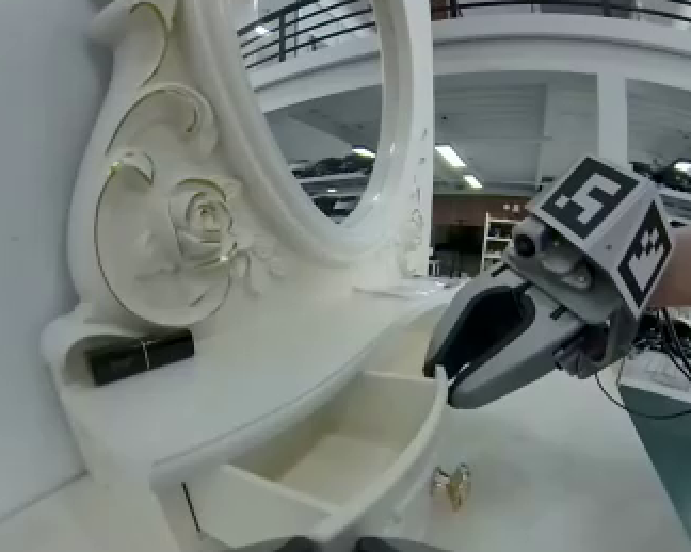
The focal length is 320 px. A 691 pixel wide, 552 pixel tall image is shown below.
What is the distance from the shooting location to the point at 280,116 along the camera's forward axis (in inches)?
150.18

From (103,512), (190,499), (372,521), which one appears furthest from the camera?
(103,512)

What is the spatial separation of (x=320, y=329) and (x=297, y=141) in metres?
4.061

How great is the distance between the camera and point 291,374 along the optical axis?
0.622 feet

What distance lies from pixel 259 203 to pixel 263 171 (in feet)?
0.098

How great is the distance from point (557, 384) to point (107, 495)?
51.6 cm

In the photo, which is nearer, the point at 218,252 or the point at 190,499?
the point at 190,499

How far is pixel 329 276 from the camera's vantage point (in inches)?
17.01

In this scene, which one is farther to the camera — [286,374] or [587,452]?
[587,452]

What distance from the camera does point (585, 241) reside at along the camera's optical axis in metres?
0.178

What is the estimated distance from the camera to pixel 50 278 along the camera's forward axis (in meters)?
0.181

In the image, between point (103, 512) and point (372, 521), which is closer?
point (372, 521)

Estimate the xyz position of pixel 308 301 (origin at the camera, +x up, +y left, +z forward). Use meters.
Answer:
(-0.030, 0.046, 0.395)

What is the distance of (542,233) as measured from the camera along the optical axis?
0.211 meters

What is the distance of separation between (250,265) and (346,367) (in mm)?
154

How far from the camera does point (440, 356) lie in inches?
8.82

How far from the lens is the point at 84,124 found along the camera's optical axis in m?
0.200

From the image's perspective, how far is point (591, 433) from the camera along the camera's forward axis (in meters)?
0.261

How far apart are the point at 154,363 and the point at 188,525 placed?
10.8 cm

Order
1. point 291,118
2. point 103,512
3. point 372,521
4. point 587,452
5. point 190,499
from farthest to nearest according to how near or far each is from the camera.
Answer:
point 291,118 > point 587,452 > point 103,512 > point 190,499 > point 372,521

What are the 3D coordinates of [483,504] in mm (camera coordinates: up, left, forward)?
(-156, -103, 181)

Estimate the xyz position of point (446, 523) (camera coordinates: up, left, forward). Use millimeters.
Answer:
(-159, -71, 165)

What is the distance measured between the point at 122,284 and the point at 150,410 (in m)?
0.099
